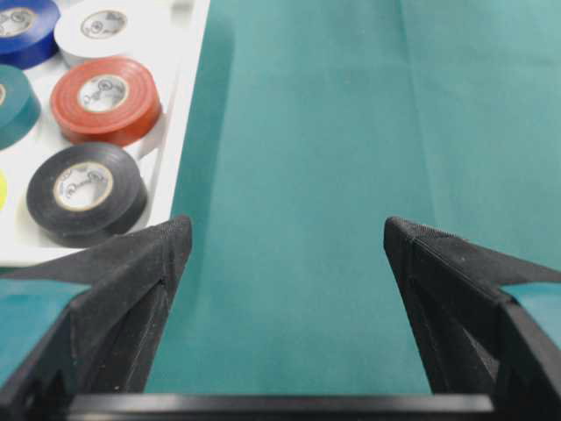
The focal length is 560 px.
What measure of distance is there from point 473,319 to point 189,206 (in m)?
0.277

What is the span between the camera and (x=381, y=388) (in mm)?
292

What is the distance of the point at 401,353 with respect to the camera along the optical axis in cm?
30.3

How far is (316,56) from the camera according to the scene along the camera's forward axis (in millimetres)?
439

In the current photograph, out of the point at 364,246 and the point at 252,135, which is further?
the point at 252,135

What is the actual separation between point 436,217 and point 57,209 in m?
0.235

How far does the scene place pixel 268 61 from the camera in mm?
438

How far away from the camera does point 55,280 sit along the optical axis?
0.356 feet

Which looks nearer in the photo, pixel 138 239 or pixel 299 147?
pixel 138 239

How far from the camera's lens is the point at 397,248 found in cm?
15.5

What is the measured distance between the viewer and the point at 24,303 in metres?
0.097

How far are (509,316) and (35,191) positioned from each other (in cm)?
32.1

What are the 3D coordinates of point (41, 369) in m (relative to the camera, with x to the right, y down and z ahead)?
(-0.038, 0.027, 0.091)

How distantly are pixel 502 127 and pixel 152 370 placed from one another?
0.283 metres

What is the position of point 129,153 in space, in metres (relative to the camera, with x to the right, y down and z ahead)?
(-0.099, -0.037, 0.389)

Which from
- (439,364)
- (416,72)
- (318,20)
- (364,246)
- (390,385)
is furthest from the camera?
(318,20)

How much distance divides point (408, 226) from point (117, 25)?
14.83 inches

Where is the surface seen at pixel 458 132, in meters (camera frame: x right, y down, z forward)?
(0.131, -0.052, 0.390)

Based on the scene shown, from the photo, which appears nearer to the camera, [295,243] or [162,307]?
[162,307]

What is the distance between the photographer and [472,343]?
0.127 meters

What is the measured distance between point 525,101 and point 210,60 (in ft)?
0.784

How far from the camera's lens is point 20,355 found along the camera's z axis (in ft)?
0.301

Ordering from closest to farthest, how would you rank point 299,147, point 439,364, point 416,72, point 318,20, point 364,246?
point 439,364 < point 364,246 < point 299,147 < point 416,72 < point 318,20
